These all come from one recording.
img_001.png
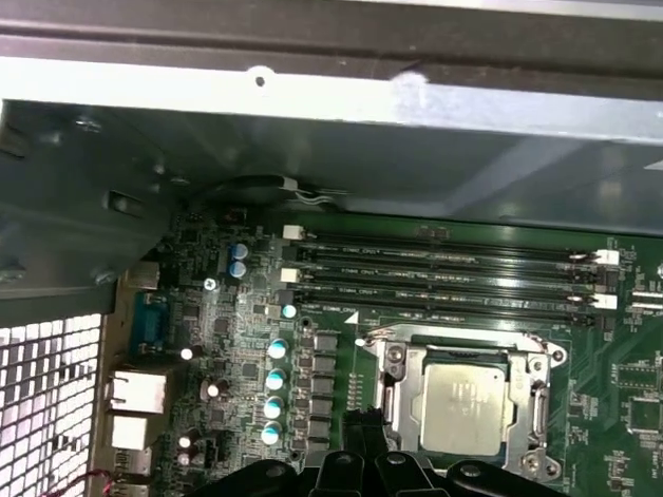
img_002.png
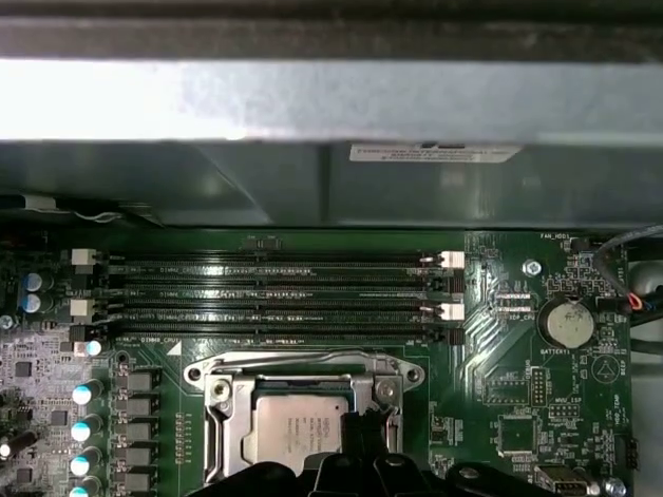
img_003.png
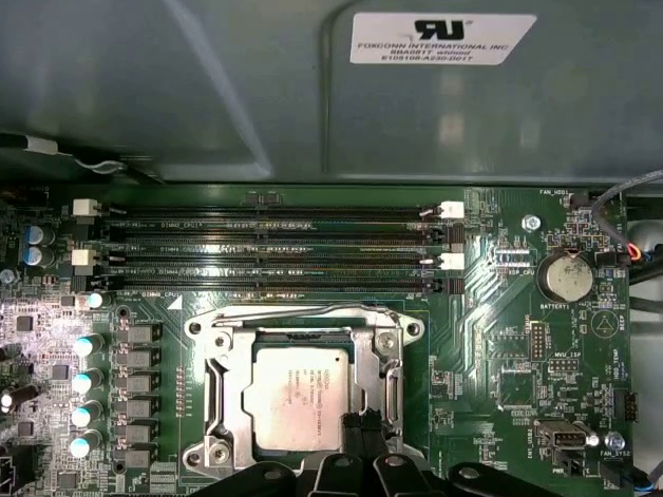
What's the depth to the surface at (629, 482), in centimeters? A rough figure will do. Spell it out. Sixteen centimetres
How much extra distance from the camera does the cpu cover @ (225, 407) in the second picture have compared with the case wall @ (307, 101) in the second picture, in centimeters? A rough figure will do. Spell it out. Fourteen centimetres
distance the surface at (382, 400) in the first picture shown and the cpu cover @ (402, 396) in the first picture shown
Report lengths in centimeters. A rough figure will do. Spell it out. One centimetre
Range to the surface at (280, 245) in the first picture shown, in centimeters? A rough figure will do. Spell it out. Twenty-one centimetres
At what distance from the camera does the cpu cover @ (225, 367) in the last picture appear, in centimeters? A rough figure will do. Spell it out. Seventeen centimetres
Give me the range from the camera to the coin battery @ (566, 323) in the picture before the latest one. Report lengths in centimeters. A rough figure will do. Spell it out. Eighteen centimetres
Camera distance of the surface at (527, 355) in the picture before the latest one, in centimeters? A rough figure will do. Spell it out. Eighteen centimetres
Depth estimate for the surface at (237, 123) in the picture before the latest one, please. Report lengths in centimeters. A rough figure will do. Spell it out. Three centimetres
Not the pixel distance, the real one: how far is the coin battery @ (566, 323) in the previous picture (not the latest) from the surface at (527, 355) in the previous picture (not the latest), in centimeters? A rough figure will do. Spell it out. Two centimetres
